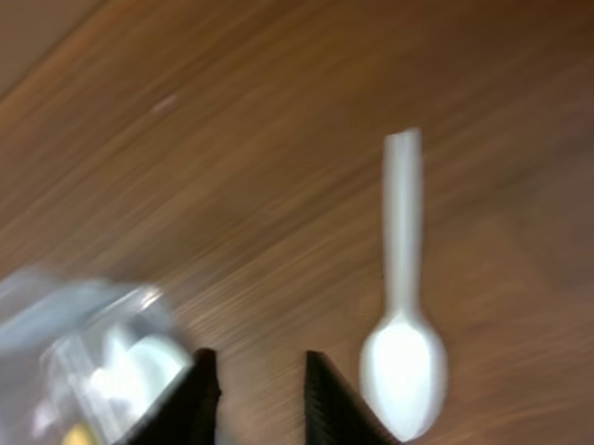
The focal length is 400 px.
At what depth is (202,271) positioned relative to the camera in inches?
10.36

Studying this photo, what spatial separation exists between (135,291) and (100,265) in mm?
35

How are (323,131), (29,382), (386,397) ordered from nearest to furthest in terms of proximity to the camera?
1. (386,397)
2. (323,131)
3. (29,382)

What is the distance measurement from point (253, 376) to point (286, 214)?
10.4 centimetres

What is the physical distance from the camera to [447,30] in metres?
0.247

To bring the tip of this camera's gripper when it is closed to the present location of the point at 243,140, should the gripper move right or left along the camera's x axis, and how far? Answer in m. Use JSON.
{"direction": "left", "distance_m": 0.027}

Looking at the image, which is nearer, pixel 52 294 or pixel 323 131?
pixel 323 131

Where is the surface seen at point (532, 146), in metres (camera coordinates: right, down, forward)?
(0.128, -0.042, 0.231)

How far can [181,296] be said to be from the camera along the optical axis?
0.265 m

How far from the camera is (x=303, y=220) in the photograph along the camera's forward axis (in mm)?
253

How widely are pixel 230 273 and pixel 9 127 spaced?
0.232 metres

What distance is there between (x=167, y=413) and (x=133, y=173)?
0.250 m

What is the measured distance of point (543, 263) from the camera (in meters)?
0.224

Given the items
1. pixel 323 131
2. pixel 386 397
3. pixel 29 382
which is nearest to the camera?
pixel 386 397

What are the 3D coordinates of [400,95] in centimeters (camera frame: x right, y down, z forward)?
(6.2, -7.7, 24.8)

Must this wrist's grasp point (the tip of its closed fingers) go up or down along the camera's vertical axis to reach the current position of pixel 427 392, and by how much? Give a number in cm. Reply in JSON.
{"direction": "down", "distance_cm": 5.8}

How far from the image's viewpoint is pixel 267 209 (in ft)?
0.847

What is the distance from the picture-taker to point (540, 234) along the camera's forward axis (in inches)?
8.90

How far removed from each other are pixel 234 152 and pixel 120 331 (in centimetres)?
14.8

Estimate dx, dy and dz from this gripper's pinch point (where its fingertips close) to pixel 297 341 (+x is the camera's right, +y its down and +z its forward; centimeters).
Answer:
(0.9, 3.8, 15.1)

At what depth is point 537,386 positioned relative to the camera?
8.62 inches

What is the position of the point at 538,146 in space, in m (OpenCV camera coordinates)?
(0.131, -0.042, 0.230)

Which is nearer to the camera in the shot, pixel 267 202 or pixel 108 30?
pixel 267 202

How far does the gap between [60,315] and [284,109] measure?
221mm

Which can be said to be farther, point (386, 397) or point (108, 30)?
point (108, 30)

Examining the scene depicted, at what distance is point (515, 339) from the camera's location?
0.223 metres

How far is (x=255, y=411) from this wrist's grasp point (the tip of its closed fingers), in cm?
17.4
